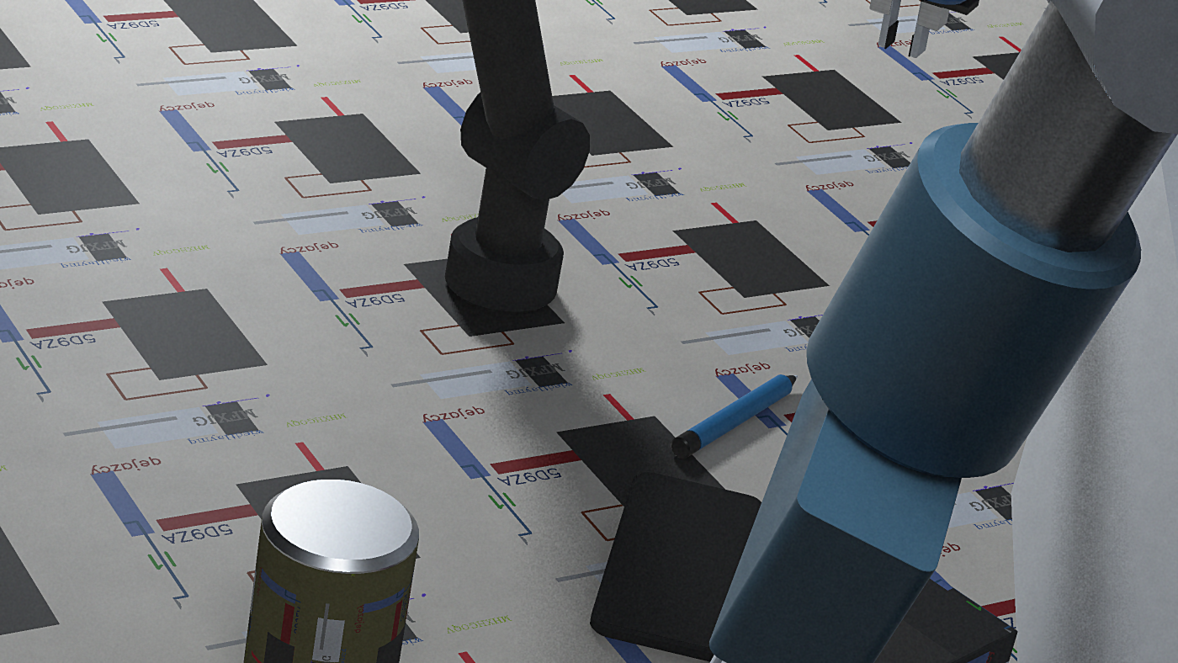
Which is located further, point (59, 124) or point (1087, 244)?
point (59, 124)

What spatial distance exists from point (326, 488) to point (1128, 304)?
40.1 centimetres

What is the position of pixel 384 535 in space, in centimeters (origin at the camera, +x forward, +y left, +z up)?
(129.0, 9.5, -9.5)

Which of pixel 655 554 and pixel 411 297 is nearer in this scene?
pixel 655 554

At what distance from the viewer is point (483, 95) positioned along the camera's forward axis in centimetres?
165.4

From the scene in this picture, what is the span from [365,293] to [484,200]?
9.3 cm

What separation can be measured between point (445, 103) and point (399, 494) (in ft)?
1.663

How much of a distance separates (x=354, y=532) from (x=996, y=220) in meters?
0.652

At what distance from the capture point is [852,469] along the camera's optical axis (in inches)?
27.96

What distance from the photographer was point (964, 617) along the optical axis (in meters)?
1.373

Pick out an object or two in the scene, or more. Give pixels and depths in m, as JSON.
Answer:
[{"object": "phone", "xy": [672, 564], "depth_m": 1.492}]

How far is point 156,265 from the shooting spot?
169.6cm

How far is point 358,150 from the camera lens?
73.86 inches

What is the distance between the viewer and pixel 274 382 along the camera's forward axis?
1.601 meters

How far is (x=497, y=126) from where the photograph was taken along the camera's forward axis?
1662 mm

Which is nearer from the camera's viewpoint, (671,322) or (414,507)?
(414,507)

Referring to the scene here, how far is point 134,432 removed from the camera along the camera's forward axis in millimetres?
1532

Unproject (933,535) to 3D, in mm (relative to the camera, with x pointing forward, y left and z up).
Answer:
(702, -87, -52)
